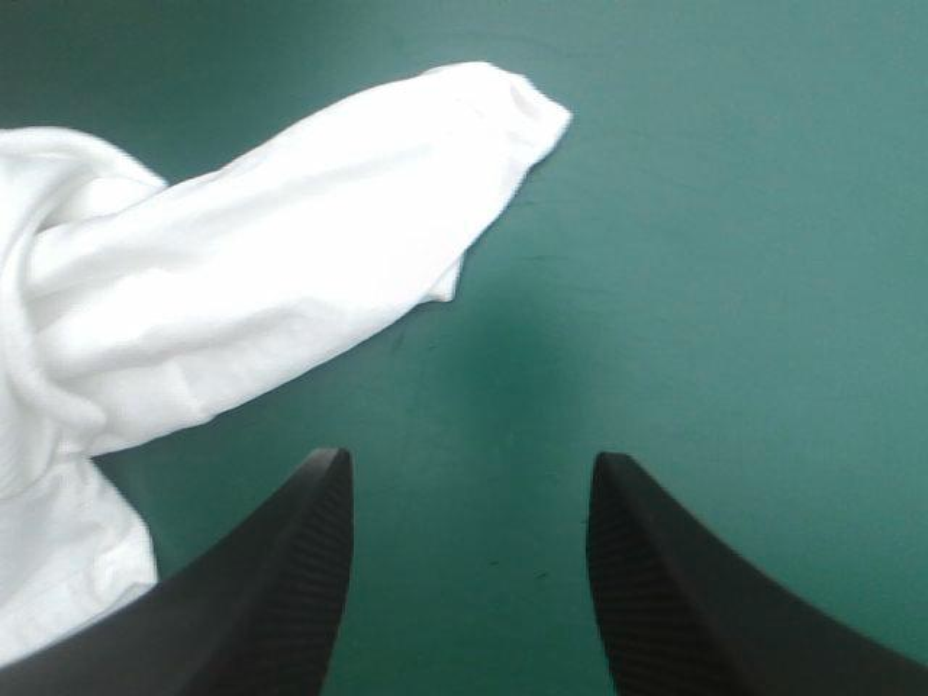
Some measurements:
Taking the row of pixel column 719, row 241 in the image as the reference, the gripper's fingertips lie below it.
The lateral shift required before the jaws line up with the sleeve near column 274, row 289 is 7.5 cm to the left.
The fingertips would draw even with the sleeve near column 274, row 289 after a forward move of 16.2 cm.
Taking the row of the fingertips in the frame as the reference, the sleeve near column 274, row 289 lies above it.
